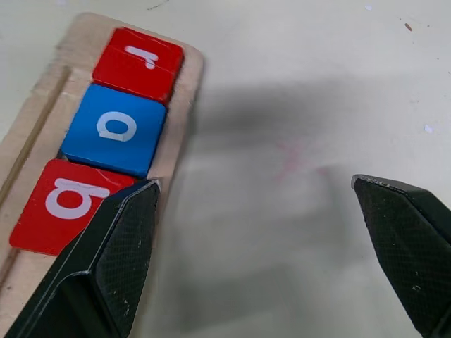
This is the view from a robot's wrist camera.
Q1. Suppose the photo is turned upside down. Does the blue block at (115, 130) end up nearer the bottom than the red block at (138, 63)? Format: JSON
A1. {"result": "no"}

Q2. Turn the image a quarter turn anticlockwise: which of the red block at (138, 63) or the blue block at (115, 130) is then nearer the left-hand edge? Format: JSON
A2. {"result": "the red block"}

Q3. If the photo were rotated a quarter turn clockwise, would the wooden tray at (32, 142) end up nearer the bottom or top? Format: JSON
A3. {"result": "top"}

